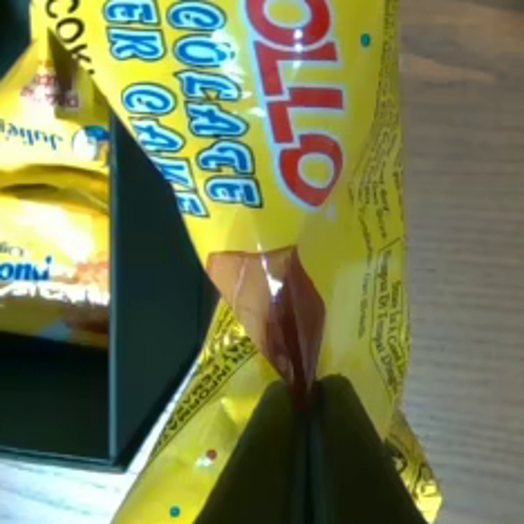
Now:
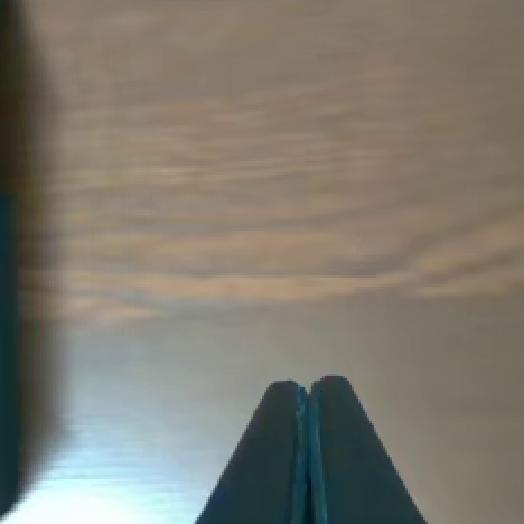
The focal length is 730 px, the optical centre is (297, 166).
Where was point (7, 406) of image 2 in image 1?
hidden
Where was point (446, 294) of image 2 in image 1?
out of view
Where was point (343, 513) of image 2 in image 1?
on the gripper
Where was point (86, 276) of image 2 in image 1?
out of view
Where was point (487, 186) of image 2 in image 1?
out of view
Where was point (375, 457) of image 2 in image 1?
on the gripper
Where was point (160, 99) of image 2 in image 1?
out of view
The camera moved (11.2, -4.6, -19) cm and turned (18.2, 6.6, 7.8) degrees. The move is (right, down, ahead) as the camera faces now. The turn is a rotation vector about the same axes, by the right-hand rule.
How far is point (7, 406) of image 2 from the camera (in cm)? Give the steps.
Same point in image 1: hidden, so can't triangulate
Estimated depth ≈ 40.9 cm
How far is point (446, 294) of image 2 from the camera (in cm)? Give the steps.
Same point in image 1: out of view, so can't triangulate
Estimated depth ≈ 42.9 cm
